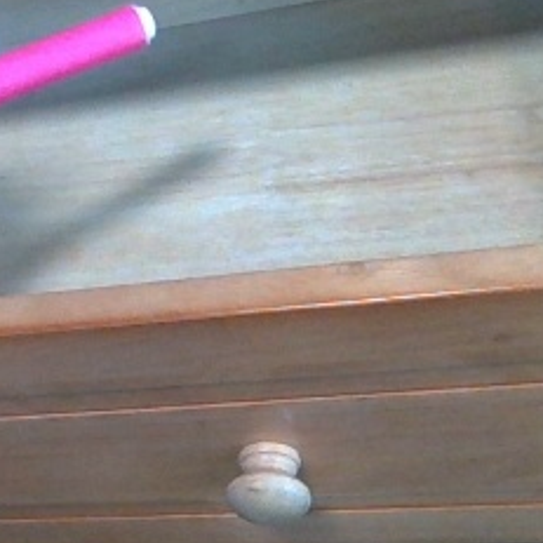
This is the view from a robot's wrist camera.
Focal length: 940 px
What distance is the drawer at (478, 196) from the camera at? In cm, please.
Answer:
Roughly 36.3 centimetres from the viewpoint.
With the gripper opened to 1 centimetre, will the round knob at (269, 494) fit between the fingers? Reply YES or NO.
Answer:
NO.
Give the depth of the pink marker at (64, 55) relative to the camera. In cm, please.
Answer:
I'd say 32.3 centimetres.
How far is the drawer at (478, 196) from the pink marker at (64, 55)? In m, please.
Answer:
It's about 0.168 metres.
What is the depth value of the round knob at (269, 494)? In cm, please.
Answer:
Roughly 26.7 centimetres.
